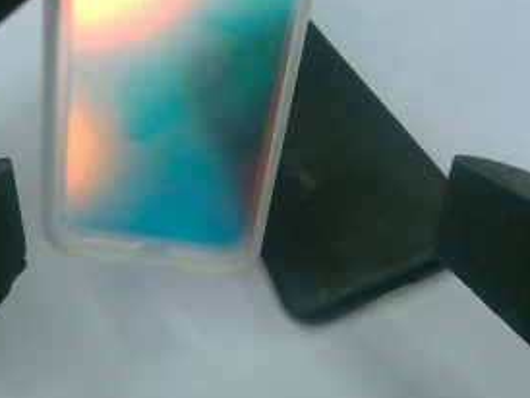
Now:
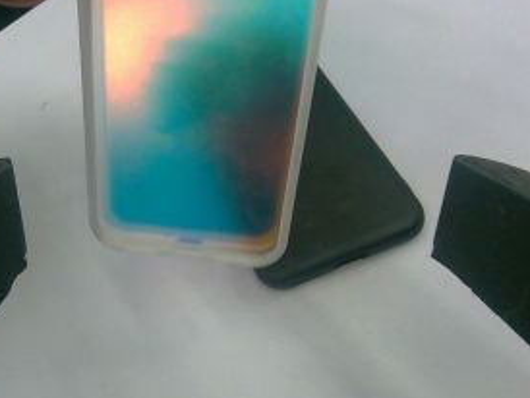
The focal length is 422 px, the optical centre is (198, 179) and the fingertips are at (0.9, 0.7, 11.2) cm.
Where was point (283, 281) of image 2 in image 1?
[318, 314]
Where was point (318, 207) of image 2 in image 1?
[352, 224]
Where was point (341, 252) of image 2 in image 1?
[384, 277]
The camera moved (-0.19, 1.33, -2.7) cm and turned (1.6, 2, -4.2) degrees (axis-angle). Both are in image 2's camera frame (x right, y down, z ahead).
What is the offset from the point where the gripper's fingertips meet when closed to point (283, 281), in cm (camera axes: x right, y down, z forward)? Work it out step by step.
Match in image 1: (318, 314)
Lens distortion: small
Corrected for the turn = (318, 314) rotated by (-1.6, -2, 4.2) degrees = (293, 334)
Disparity in y = 334 − 281 = 53 px
Pixels from centre = 334 − 179 = 155 px
Depth = (focal length × move down − pixels from centre × move ahead) / disparity = (422 × 1.33 − 155 × (-2.7)) / 53 = (561.26 − (-418.5)) / 53 = 979.76 / 53 = 18.5 cm
Right of the camera = (x − centre x) × depth / focal length = (283 − 198) × 18.5 / 422 = 3.7 cm
Down from the camera = (y − centre y) × depth / focal length = (281 − 179) × 18.5 / 422 = 4.5 cm
Offset = (right, down, depth) − fingertips = (3.7, 4.5, 18.5) − (0.9, 0.7, 11.2) = (2.8, 3.8, 7.3) cm
Between the fingers? no
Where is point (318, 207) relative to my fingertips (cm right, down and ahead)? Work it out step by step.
Match in image 1: (352, 224)
Lens distortion: small
Corrected for the turn = (352, 224) rotated by (-1.6, -2, 4.2) degrees = (332, 246)
Disparity in y = 246 − 207 = 39 px
Pixels from centre = 246 − 179 = 67 px
Depth = (focal length × move down − pixels from centre × move ahead) / disparity = (422 × 1.33 − 67 × (-2.7)) / 39 = (561.26 − (-180.9)) / 39 = 742.16 / 39 = 19.0 cm
Right of the camera = (x − centre x) × depth / focal length = (318 − 198) × 19.0 / 422 = 5.4 cm
Down from the camera = (y − centre y) × depth / focal length = (207 − 179) × 19.0 / 422 = 1.3 cm
Offset = (right, down, depth) − fingertips = (5.4, 1.3, 19.0) − (0.9, 0.7, 11.2) = (4.5, 0.6, 7.8) cm
Between the fingers? no
